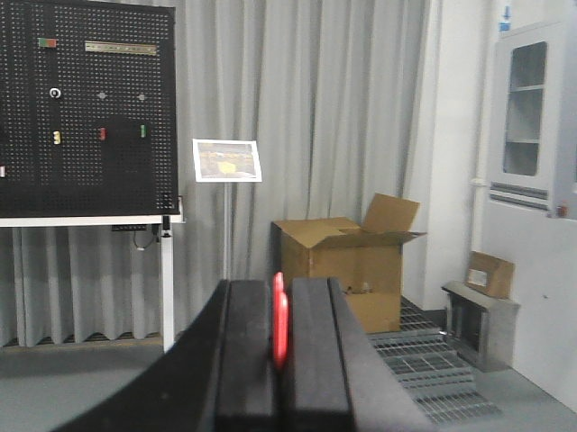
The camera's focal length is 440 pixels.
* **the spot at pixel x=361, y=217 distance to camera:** 270.4 centimeters
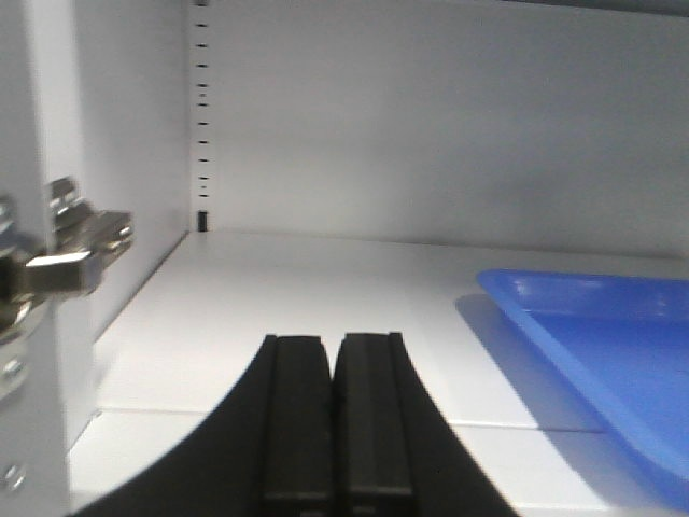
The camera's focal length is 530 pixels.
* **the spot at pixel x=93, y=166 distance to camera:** 30.9 centimeters
